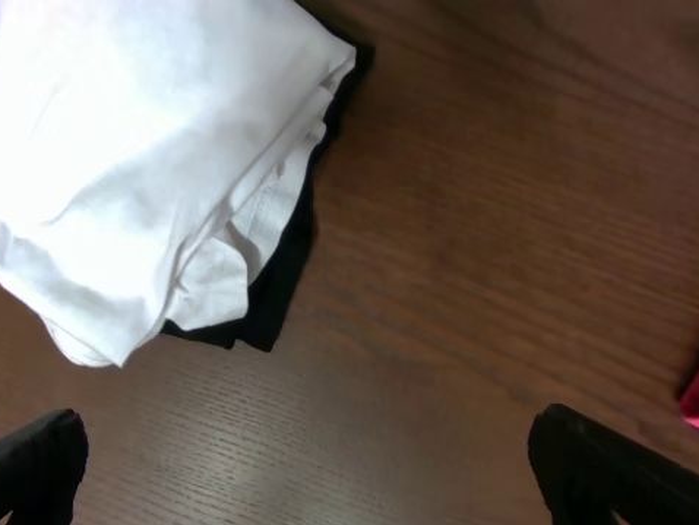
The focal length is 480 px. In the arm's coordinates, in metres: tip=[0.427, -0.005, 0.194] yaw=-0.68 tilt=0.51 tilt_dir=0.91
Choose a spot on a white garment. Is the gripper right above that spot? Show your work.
White garment: at (92, 165)
Going straight down, the gripper lands at: (312, 334)
Offset right in the image ≈ -0.102 m
Offset up in the image ≈ 0.085 m
Image right, in the arm's axes = (cos(yaw), sin(yaw)) = (cos(-0.68), sin(-0.68)) = (0.778, -0.629)
Image up, in the arm's axes = (-sin(yaw), cos(yaw)) = (0.629, 0.778)
Move = offset right * image right + offset up * image up = -0.102 * (0.778, -0.629) + 0.085 * (0.629, 0.778) = (-0.026, 0.130) m
New position = tip + move = (0.427, -0.005) + (-0.026, 0.130) = (0.401, 0.125) m
Length of the move = sqrt((-0.026)^2 + 0.130^2) = 0.133 m
Lined up (within 0.02 m)? 0.133 >= 0.02, so no
